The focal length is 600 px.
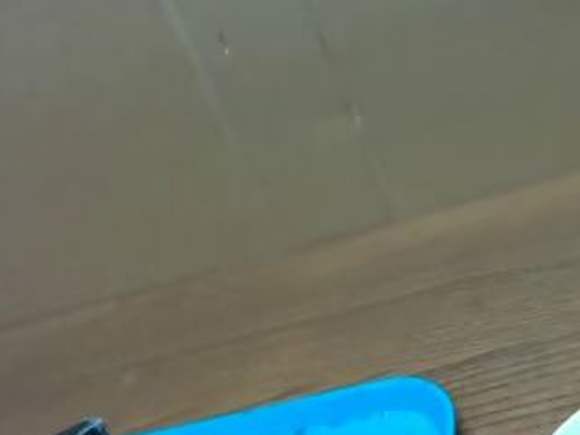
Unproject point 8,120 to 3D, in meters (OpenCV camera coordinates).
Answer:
(-0.315, -0.109, 0.753)

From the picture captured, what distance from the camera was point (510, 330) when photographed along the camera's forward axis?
1.285 feet

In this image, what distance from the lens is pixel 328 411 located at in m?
0.393

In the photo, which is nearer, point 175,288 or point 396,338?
point 396,338

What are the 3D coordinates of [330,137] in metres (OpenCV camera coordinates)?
(0.045, -0.083, 0.632)

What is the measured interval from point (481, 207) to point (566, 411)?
302mm

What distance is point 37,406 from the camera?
2.060ft

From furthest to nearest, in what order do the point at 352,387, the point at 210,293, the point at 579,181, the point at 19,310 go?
the point at 19,310 > the point at 210,293 > the point at 579,181 > the point at 352,387

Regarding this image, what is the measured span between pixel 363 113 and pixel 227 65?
0.147 m

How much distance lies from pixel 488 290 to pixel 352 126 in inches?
9.63

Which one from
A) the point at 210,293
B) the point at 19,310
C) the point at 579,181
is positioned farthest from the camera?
the point at 19,310

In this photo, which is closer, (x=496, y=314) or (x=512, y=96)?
(x=496, y=314)

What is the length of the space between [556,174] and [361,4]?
0.253 m

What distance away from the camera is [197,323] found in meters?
0.635

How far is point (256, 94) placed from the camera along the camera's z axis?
638mm

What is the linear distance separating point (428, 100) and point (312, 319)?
0.242 meters

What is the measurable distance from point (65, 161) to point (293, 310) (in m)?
0.354

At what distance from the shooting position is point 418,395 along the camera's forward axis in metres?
0.358

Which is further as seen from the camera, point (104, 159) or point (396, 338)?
point (104, 159)

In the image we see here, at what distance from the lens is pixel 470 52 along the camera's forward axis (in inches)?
21.58

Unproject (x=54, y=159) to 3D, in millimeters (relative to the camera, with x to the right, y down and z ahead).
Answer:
(-267, -66, 756)

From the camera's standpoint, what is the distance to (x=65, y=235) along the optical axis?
802mm

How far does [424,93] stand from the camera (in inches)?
22.81
